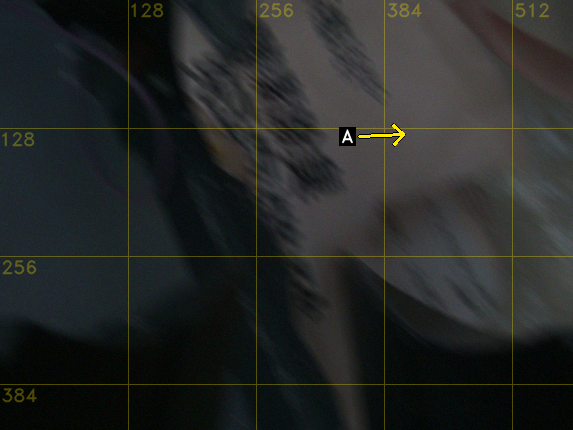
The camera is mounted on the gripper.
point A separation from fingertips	0.07 m
